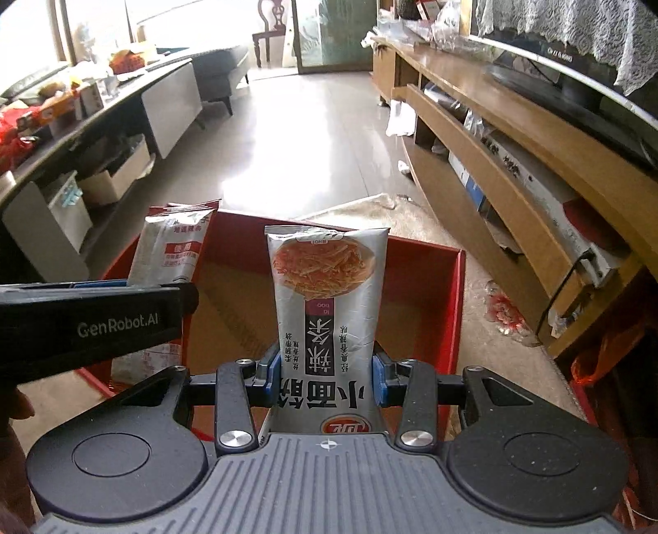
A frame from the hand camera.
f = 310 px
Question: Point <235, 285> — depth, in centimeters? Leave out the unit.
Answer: 29.0

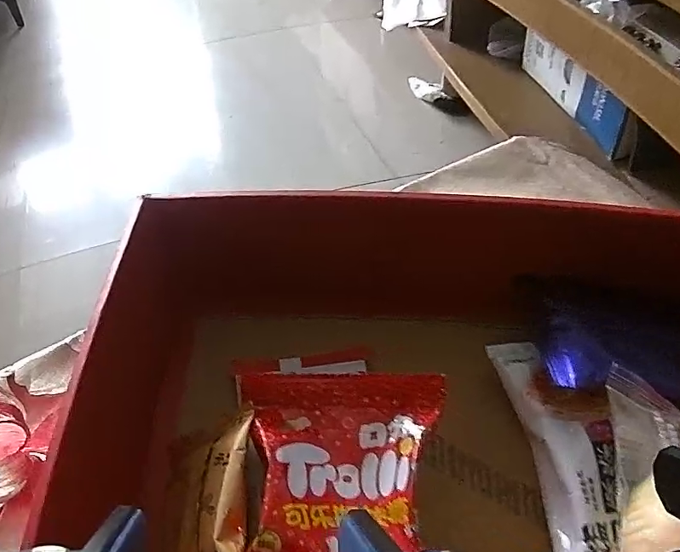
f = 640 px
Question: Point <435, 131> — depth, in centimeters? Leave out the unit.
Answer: 97.2

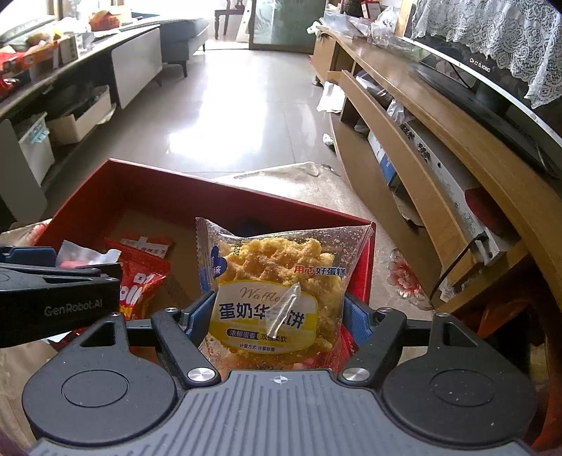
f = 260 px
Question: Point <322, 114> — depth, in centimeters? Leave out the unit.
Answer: 113.1

